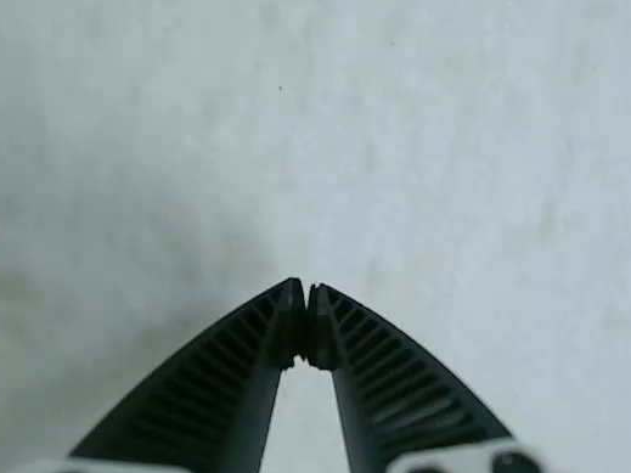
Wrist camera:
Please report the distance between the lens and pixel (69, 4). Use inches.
5.6

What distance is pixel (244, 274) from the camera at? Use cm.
15.8

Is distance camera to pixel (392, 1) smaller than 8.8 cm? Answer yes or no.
No

